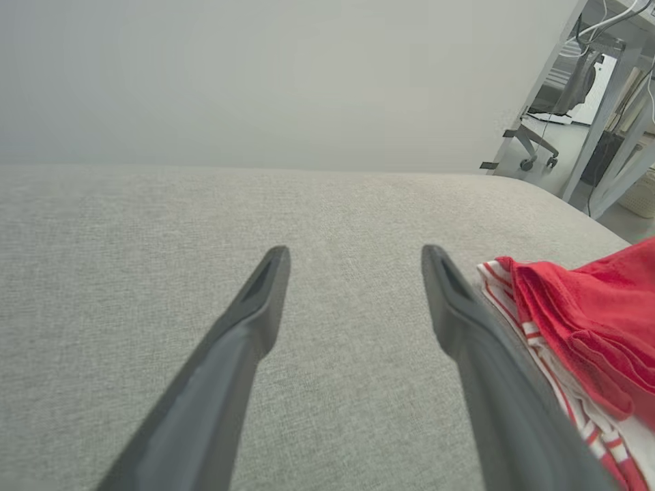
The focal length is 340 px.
How far would I have to move to get from pixel (226, 205) to pixel (522, 281) in a straight line, in cm? Round it. 26 centimeters
Find the distance between the garment @ (621, 341) and the camera. Answer in cm. Round it. 22 centimeters
Is pixel (540, 149) or pixel (63, 413) the nearer one? Pixel (63, 413)
Check which of pixel (222, 22) and pixel (226, 205) is farther from the camera. Pixel (222, 22)
How much greater is the camera distance to pixel (463, 158) than to pixel (522, 281), in cm? Round it. 57 centimeters
How far is pixel (289, 341) from me, looking through this camera, in cm? Round it. 21 centimeters
how far between pixel (222, 22) and the garment @ (621, 341)
Answer in cm. Round it. 60 centimeters
